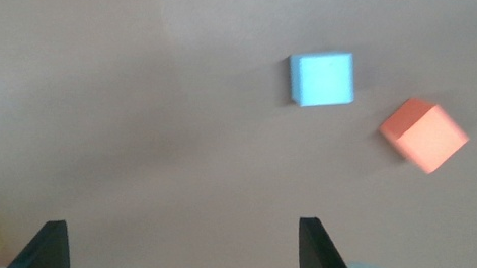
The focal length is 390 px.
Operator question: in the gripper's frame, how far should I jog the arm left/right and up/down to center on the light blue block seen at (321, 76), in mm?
147 millimeters to the right, then 33 millimeters up
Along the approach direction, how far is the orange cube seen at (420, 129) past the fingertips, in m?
0.309 meters
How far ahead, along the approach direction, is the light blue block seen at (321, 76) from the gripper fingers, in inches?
12.2 inches
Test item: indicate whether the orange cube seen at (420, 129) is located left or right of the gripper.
right
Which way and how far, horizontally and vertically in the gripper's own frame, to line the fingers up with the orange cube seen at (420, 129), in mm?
272 millimeters to the right, then 34 millimeters down
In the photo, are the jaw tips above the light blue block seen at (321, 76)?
no
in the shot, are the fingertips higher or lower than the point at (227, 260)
higher
